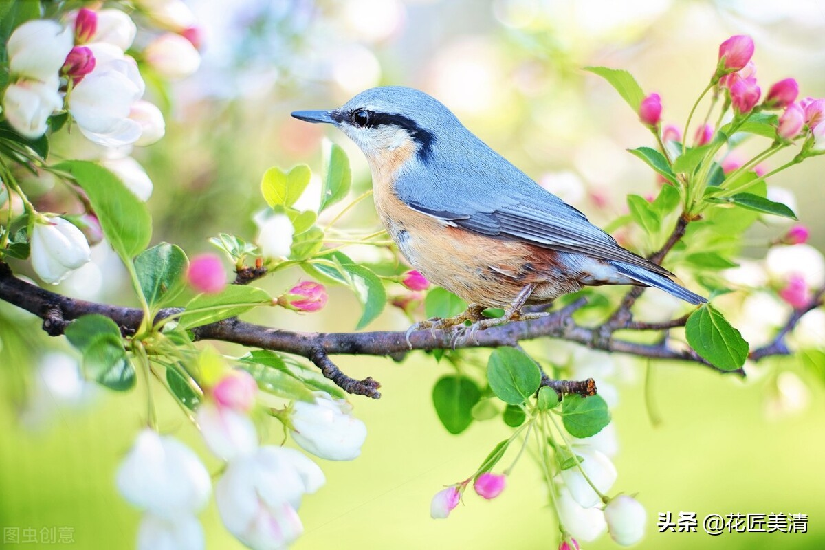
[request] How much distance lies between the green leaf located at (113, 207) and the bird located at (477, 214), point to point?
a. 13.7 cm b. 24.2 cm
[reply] a.
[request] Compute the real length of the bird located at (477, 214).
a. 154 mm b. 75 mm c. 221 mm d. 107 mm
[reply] a.
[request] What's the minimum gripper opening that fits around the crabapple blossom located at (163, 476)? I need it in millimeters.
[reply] 23 mm.
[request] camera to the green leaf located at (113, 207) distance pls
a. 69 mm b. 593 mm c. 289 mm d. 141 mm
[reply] c.
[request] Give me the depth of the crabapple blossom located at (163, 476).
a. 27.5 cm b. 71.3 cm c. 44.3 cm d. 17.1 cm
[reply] a.
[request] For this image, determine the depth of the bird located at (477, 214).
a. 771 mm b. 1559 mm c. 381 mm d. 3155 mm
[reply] c.
